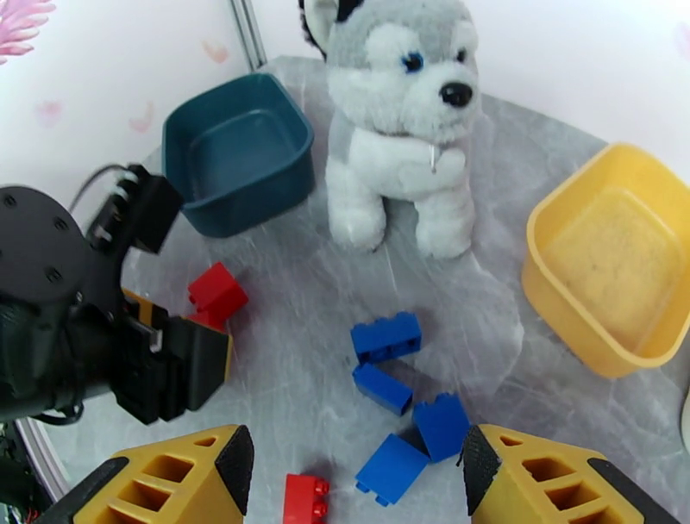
Measured from the camera, the spot at (330, 371) is 0.271 metres away.
From the viewpoint of this photo, the small red lego seen at (306, 499) is 0.191 metres away.
Of the spot at (231, 379) and the spot at (363, 28), the one farther from the camera is the spot at (231, 379).
Seen from the camera, of the spot at (632, 284) and the spot at (321, 90) the further one is the spot at (321, 90).
The range from the camera to the spot at (577, 128) is 0.403 metres.
The spot at (162, 15) has a depth from the camera of 0.431 metres.
